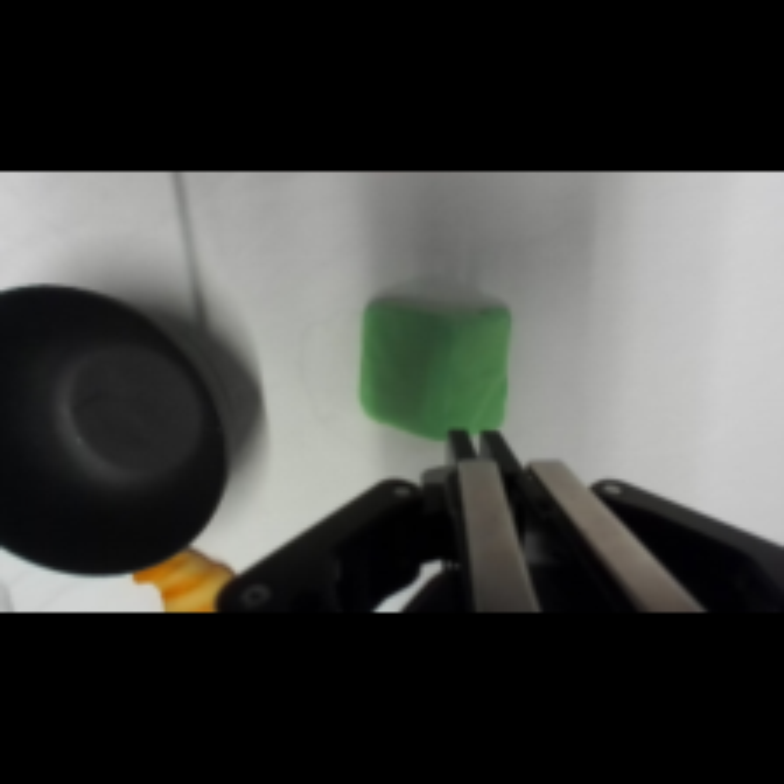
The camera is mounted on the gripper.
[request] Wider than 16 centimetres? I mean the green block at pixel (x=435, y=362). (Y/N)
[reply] N
